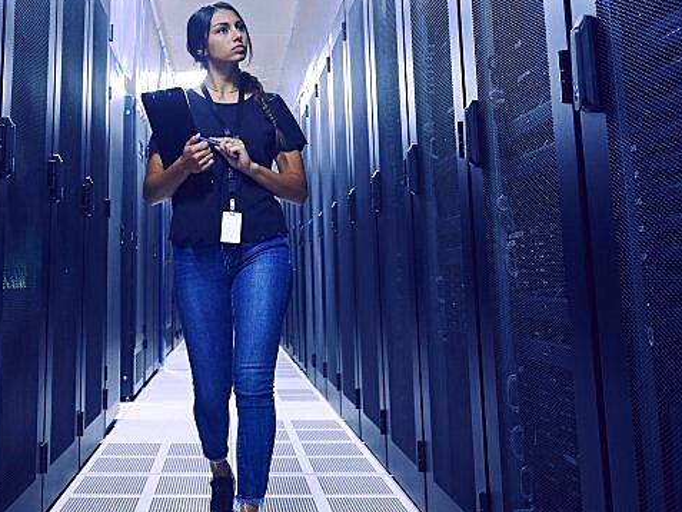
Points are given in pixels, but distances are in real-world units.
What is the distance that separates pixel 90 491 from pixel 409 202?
4.72 ft

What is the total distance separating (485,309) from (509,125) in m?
0.43

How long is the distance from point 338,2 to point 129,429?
2.82 m

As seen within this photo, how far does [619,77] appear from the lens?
119 cm

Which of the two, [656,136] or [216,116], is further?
[216,116]

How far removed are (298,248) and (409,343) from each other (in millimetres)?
3796

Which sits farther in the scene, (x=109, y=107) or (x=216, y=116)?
(x=109, y=107)

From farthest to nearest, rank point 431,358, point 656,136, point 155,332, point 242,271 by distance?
point 155,332 → point 431,358 → point 242,271 → point 656,136

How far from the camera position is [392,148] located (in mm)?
2823

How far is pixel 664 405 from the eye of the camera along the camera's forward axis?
1141 mm

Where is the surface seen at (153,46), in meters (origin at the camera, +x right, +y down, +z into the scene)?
(-1.59, -1.78, 6.13)

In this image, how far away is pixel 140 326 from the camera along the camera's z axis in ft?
16.3

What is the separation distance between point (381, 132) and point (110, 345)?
62.6 inches

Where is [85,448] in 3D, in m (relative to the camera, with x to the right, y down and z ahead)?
(-0.98, 0.73, 2.89)

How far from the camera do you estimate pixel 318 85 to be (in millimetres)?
4944

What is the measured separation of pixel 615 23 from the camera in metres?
1.19

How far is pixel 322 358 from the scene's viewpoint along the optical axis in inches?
195

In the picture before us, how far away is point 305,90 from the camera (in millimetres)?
5778

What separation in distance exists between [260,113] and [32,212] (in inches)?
28.1

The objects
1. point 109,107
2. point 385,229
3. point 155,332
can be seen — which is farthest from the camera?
point 155,332

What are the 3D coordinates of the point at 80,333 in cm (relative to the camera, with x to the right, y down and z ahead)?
(-98, 29, 278)

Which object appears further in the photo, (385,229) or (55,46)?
(385,229)

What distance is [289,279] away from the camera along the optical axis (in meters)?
2.01
